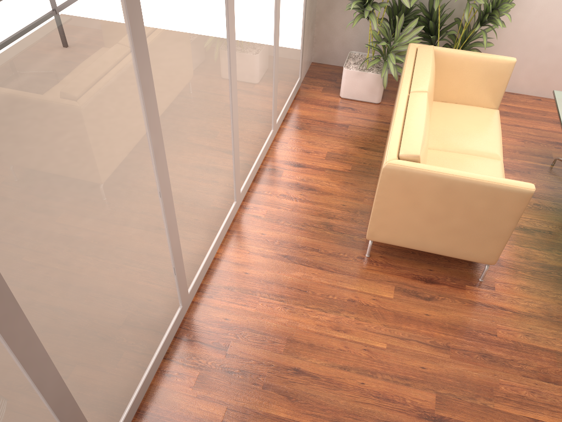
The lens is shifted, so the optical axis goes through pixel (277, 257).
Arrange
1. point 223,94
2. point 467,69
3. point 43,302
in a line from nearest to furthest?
point 43,302, point 223,94, point 467,69

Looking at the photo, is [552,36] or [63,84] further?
[552,36]

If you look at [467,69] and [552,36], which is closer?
[467,69]

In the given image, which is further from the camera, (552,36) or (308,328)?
(552,36)

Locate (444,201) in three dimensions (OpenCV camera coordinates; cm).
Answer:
(101, -34, 293)

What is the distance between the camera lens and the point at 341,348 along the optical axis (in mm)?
2909

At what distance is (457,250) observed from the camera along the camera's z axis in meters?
3.17

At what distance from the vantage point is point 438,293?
10.6 ft

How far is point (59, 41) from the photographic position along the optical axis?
141 centimetres

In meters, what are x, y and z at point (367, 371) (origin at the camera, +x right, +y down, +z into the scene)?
(0.52, 0.66, 2.81)

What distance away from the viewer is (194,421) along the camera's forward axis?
257 cm

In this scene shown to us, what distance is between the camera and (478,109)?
4.07 m

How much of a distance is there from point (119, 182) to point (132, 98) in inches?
12.9

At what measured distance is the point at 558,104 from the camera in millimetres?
3875

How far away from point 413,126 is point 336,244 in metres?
0.96

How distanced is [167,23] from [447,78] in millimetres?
2837

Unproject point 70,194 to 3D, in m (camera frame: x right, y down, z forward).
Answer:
(-0.69, -0.21, 1.62)

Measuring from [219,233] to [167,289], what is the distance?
83 centimetres

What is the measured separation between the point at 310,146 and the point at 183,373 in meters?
2.44

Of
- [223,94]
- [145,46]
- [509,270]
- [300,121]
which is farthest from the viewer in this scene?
[300,121]

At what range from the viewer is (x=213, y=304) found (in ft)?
10.2

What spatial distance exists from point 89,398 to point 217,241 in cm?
154

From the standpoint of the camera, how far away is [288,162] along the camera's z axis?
4.18m
